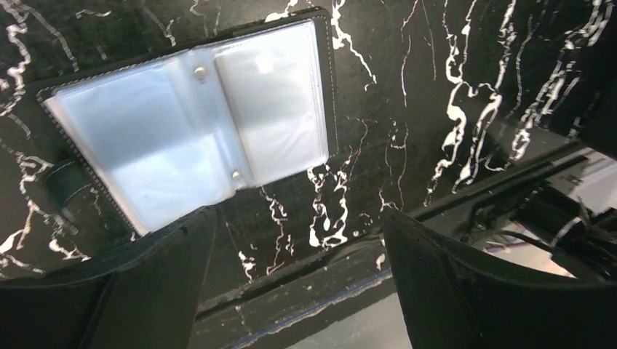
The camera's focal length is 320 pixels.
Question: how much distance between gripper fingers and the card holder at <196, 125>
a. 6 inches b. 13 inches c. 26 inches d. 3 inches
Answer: d

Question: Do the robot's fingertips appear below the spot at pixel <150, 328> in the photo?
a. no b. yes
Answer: a

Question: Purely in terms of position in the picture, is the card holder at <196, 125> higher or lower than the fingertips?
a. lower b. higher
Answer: b

